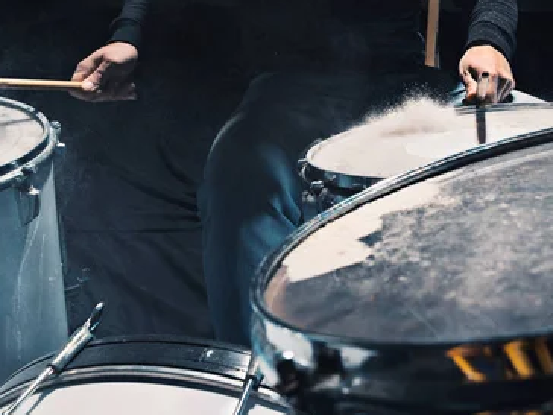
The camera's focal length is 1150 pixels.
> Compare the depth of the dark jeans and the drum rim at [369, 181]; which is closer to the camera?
The drum rim
